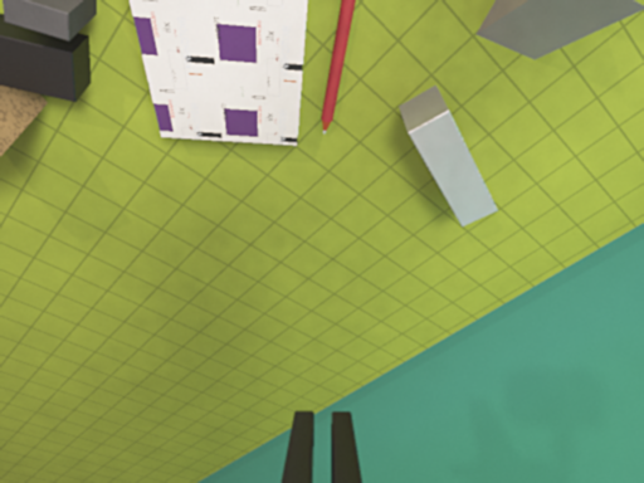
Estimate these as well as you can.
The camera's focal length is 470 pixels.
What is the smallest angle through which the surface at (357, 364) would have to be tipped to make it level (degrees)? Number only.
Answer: 0
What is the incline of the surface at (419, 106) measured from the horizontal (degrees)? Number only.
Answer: 90
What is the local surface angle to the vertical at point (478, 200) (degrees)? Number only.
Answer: 90
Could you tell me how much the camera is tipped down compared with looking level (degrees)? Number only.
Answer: 48
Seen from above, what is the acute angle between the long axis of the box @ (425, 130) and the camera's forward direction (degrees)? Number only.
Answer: 30
